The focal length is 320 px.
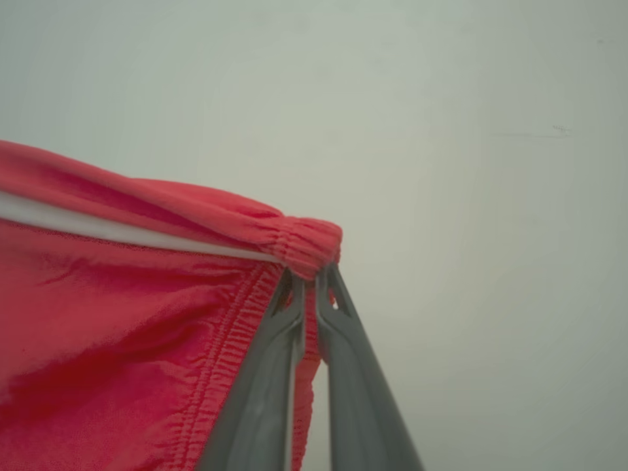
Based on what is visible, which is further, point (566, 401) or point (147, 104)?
point (147, 104)

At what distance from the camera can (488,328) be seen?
1.483 feet

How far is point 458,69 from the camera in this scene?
19.51 inches

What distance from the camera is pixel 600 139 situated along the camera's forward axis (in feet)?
1.44

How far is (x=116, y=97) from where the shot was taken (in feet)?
1.86

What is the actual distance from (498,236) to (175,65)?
0.58 meters

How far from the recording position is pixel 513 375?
0.43m

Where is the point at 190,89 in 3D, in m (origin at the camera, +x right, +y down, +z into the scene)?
(-0.203, -0.241, 0.556)

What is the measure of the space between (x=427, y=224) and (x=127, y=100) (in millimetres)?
536

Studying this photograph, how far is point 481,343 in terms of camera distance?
450 mm

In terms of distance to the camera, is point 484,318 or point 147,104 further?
point 147,104

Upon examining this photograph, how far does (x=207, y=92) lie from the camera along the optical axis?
552 mm

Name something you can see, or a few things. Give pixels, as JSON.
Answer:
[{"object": "gathered elastic waistband", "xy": [306, 243]}]

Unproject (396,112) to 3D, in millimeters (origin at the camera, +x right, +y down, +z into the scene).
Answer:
(127, -189, 507)

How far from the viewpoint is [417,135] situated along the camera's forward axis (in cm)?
49.7

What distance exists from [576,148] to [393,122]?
0.26m

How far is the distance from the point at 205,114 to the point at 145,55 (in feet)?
0.49
